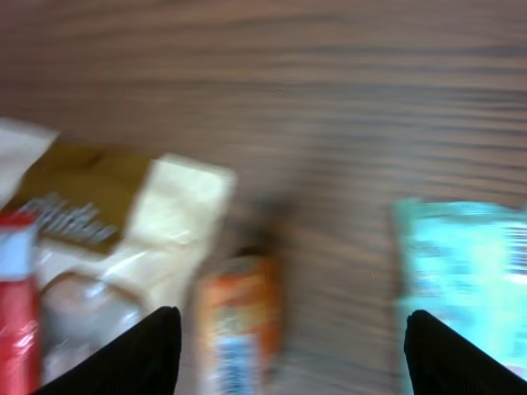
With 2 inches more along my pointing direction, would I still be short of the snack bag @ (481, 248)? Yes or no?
yes
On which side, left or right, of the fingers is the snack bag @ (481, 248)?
right
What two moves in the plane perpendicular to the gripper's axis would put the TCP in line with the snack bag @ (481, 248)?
right by 3.5 inches, then down by 1.0 inches
